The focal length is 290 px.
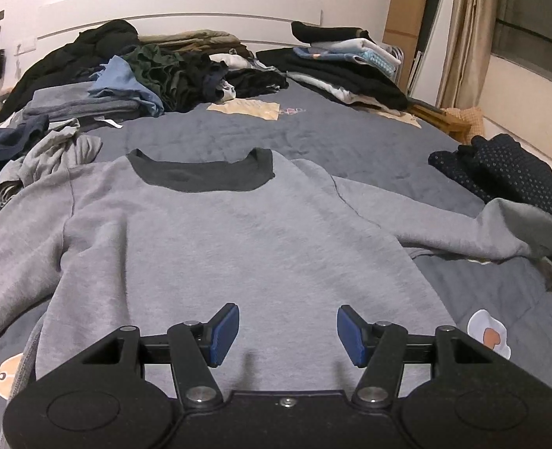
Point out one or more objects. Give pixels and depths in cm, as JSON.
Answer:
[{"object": "bed", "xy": [358, 133], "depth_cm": 68.1}, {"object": "gray sweater", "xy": [217, 239], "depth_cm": 31.0}]

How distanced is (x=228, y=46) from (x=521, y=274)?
1567 millimetres

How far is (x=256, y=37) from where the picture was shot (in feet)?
4.938

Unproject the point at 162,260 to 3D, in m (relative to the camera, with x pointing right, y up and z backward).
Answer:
(-0.114, -0.035, -0.274)

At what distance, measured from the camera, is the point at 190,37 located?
1146 mm

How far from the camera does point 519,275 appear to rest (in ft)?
1.031

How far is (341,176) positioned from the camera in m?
0.483

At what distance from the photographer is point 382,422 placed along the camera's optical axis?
0.047 metres

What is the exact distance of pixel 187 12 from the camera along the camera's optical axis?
1.269 meters

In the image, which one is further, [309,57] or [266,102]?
[309,57]

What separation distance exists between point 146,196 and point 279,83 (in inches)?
32.36

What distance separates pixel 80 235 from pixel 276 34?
1.763 m

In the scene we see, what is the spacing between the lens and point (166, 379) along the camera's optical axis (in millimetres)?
171

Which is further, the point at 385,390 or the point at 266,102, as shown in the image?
the point at 266,102

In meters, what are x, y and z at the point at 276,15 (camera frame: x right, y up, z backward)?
(-0.008, 1.295, -1.468)

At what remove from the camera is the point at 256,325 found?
22.6cm

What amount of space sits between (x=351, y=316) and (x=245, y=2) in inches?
72.80

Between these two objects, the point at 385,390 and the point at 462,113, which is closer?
the point at 385,390
